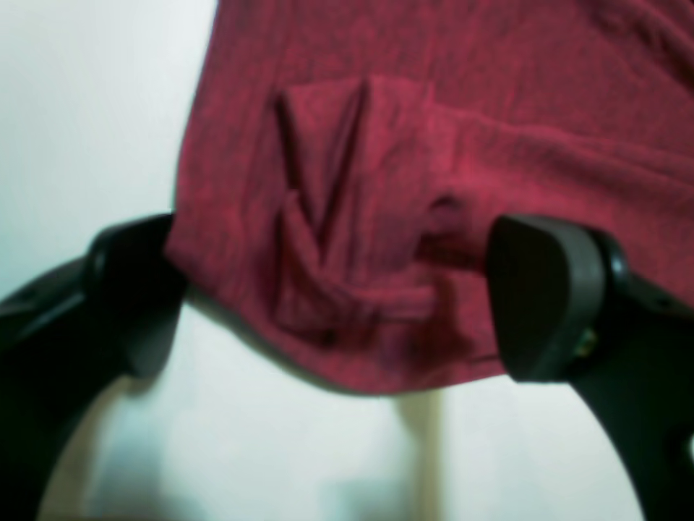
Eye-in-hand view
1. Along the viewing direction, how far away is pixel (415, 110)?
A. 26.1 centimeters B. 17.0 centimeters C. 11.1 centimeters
C. 11.1 centimeters
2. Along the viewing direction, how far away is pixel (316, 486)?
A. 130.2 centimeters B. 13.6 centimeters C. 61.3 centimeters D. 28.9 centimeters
B. 13.6 centimeters
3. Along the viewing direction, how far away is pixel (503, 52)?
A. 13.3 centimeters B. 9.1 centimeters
A. 13.3 centimeters
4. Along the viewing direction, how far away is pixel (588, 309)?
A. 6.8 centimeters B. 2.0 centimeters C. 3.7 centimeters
A. 6.8 centimeters
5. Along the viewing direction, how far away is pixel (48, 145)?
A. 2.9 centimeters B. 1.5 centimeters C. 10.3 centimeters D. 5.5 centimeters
C. 10.3 centimeters
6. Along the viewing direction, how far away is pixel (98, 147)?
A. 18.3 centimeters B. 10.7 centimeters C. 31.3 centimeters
B. 10.7 centimeters
